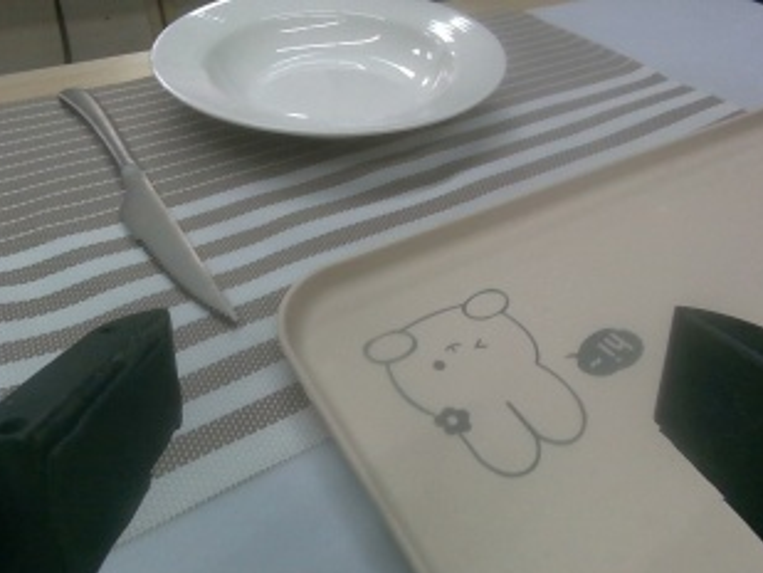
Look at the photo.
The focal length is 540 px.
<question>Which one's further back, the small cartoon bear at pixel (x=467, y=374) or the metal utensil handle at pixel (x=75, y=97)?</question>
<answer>metal utensil handle</answer>
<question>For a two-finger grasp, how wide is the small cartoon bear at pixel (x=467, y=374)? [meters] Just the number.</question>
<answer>0.070</answer>
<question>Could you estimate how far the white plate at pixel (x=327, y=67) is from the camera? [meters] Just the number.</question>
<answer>0.360</answer>
